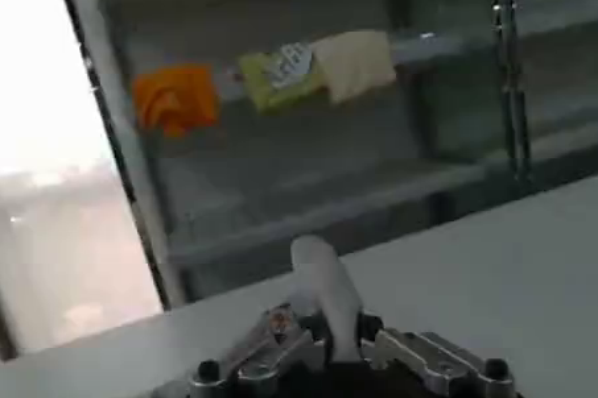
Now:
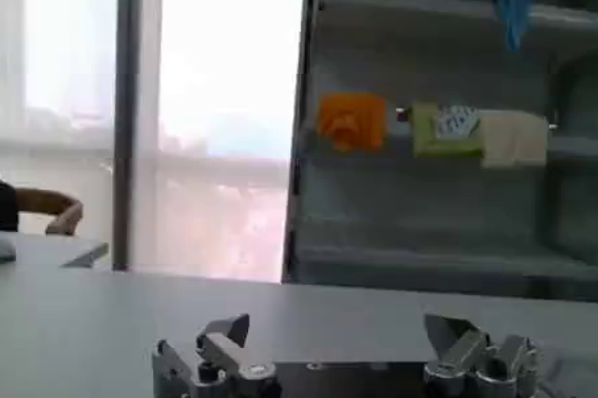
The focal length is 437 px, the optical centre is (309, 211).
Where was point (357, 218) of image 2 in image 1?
[238, 196]
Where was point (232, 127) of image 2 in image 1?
[70, 144]
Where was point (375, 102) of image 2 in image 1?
[193, 69]
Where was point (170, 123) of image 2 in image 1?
out of view
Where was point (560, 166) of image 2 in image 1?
[420, 75]
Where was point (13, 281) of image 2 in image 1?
out of view
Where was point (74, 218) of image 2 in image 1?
out of view
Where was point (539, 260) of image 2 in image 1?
[424, 178]
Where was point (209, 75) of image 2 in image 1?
[17, 95]
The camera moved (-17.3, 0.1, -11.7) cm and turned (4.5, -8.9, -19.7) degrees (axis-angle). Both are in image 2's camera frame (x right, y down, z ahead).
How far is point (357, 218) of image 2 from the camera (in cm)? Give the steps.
Same point in image 1: (238, 196)
Lens distortion: small
With the camera's turn undone = (238, 196) rotated by (-4.5, 8.9, 19.7) degrees = (309, 218)
Shift in x = 309 - 357 = -48 px
Pixels from centre = 309 - 309 = 0 px
Depth = (focal length * move right - pixels from centre * move ahead) / shift = (437 * (-17.3) - 0 * (-11.7)) / (-48) = (-7560.1 - 0) / (-48) = -7560.1 / (-48) = 157.5 cm
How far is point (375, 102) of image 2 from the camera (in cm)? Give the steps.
Same point in image 1: (193, 69)
Lens distortion: small
With the camera's turn undone = (193, 69) rotated by (-4.5, 8.9, 19.7) degrees = (310, 90)
Shift in x = 310 - 375 = -65 px
Pixels from centre = 310 - 309 = 1 px
Depth = (focal length * move right - pixels from centre * move ahead) / shift = (437 * (-17.3) - 1 * (-11.7)) / (-65) = (-7560.1 - (-11.7)) / (-65) = -7548.4 / (-65) = 116.1 cm
